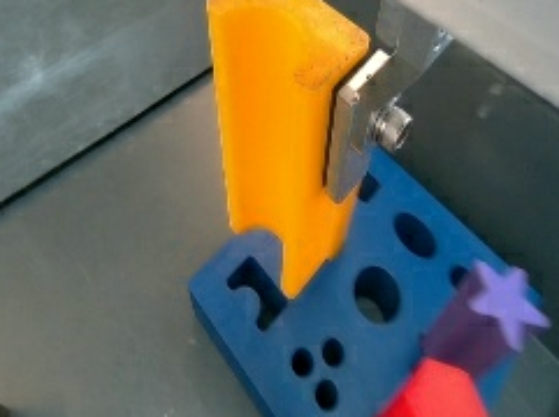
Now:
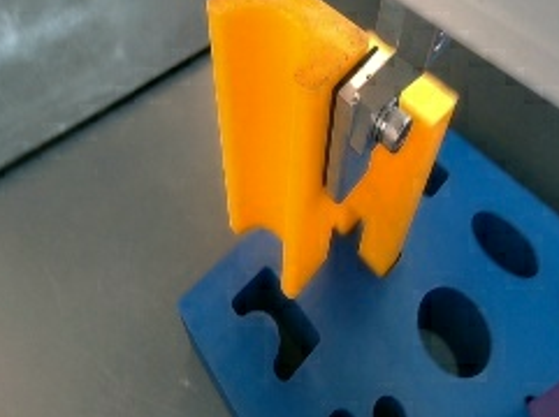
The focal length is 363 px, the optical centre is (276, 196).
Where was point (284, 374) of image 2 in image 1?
[262, 327]
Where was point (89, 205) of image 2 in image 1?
[107, 211]
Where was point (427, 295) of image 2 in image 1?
[362, 272]
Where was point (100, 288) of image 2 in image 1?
[123, 275]
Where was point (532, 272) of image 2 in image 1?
[431, 254]
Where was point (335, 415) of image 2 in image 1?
[297, 351]
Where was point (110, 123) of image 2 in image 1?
[118, 143]
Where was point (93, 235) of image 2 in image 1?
[113, 234]
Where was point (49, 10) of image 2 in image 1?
[68, 51]
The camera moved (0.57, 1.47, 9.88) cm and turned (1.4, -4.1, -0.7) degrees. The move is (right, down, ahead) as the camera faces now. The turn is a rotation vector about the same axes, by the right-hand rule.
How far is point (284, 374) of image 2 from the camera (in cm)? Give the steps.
Same point in image 1: (262, 327)
Lens distortion: small, but non-square pixels can throw off triangulation
Depth by eye: about 24.4 cm
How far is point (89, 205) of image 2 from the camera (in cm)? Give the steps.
Same point in image 1: (107, 211)
Lens distortion: small
Without the rotation = (107, 211) rotated by (-1.4, 4.1, 0.7) degrees = (137, 217)
Shift in x = 137 - 89 = 48 px
Pixels from centre = 137 - 276 = -139 px
Depth = (focal length * move right - pixels from centre * move ahead) / shift = (363 * 0.57 - (-139) * 9.88) / 48 = (206.91 - (-1373.32)) / 48 = 1580.23 / 48 = 32.9 cm
